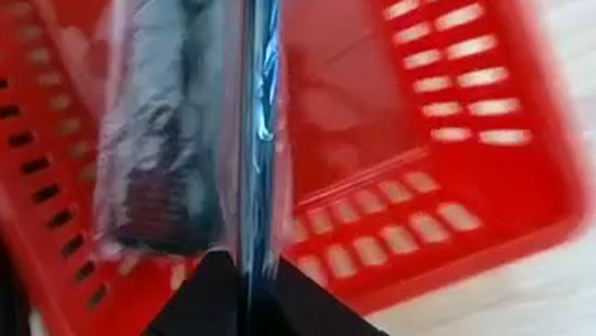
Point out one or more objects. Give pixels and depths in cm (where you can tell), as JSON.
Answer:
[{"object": "clear packet", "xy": [225, 55]}, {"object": "red tray", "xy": [460, 55], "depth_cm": 14.6}]

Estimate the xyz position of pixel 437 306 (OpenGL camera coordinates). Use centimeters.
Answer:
(4.1, -4.2, -19.4)

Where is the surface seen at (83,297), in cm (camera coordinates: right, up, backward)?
(-5.0, -3.0, -13.5)

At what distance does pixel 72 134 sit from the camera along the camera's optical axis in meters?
0.159

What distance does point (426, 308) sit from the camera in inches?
7.62

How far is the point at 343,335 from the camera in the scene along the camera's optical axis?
7.5 cm

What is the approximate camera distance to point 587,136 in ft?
0.622

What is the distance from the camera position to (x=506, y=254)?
13.0 centimetres

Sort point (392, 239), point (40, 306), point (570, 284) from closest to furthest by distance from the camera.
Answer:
point (40, 306) < point (392, 239) < point (570, 284)

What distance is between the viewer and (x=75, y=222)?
143 millimetres

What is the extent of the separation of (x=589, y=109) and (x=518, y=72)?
0.071 meters

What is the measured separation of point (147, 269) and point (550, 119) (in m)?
0.102

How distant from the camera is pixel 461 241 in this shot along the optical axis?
0.445 feet

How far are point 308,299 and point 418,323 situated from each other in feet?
0.383

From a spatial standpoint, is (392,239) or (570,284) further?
(570,284)

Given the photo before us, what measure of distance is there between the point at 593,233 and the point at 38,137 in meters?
0.159

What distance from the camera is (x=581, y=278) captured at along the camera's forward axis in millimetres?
196

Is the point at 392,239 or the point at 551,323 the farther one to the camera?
the point at 551,323
